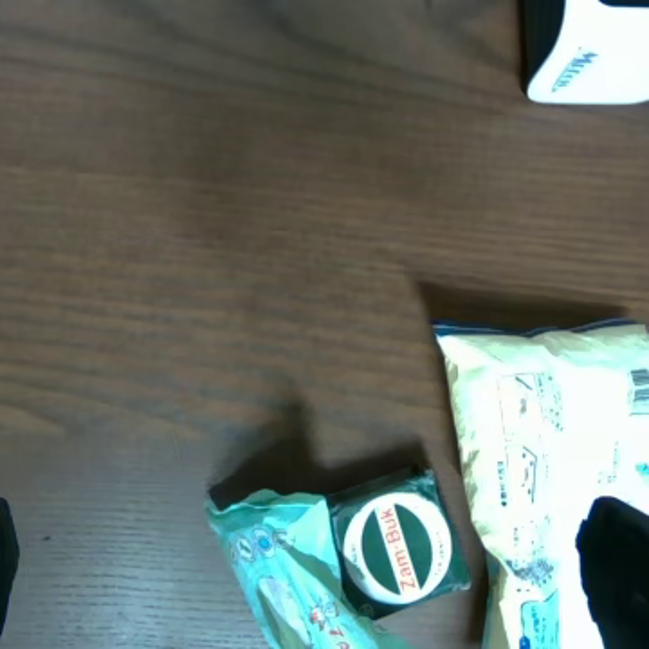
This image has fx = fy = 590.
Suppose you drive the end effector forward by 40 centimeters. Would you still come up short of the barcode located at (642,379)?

No

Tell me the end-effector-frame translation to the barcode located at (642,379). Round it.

Right: 18 centimeters, down: 8 centimeters and forward: 18 centimeters

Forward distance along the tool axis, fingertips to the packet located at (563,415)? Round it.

Around 16 centimeters

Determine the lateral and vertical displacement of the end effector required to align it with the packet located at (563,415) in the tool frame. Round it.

Right: 13 centimeters and down: 9 centimeters

